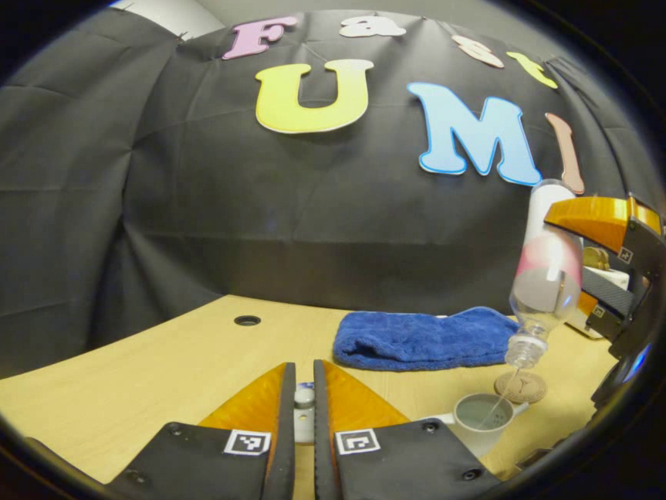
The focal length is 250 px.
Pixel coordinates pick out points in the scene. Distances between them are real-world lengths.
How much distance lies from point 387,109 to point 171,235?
717 mm

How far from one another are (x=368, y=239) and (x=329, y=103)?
0.427 metres

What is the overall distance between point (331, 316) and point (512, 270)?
495 mm

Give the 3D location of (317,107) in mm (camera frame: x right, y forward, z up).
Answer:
(-28, 559, 430)

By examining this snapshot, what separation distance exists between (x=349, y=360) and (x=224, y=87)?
87.3cm

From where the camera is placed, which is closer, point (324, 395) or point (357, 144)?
point (324, 395)

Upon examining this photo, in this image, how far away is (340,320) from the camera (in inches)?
20.65

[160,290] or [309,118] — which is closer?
[309,118]

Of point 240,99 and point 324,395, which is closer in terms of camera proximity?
point 324,395

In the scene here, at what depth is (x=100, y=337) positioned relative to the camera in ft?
1.550

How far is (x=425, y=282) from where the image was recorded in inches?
22.71

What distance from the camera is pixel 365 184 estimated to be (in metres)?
0.563

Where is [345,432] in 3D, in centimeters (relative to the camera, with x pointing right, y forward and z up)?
(0.7, 6.3, -7.1)

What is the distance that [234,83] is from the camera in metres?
0.567

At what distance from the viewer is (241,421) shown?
0.068 meters

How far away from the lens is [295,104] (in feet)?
1.829

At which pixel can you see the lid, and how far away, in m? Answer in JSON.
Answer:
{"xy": [304, 413], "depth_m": 0.085}

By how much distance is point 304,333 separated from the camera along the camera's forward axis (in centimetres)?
44.3
